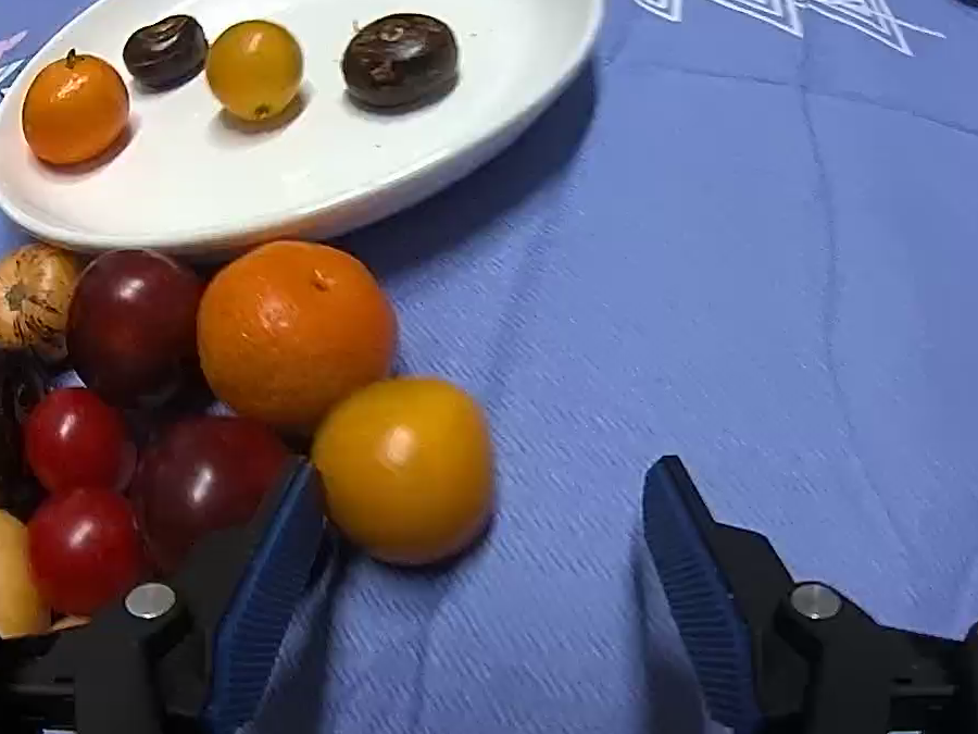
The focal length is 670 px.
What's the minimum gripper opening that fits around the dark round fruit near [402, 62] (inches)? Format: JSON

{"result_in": 1.6}

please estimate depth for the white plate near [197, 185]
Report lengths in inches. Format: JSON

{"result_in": 8.7}

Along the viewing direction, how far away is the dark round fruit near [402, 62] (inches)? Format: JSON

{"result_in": 8.8}

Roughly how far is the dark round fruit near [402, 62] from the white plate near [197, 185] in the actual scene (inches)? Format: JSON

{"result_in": 3.3}

